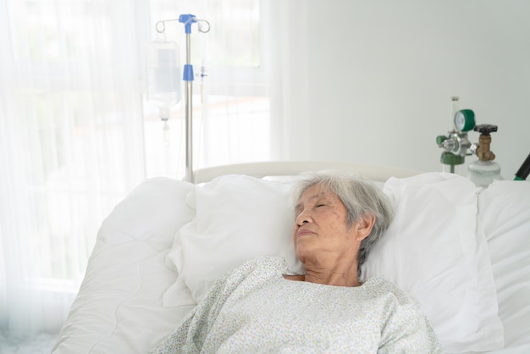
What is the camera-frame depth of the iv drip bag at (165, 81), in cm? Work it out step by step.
Edge pixels: (164, 40), (164, 121)
Physical size parallel to the image plane ≈ 30.4 cm
Size in the image = 121 - 40 = 81 px
Focal length ≈ 650 px
Distance = focal length · physical size / size in the image = 650 · 30.4 / 81 = 244.0 cm
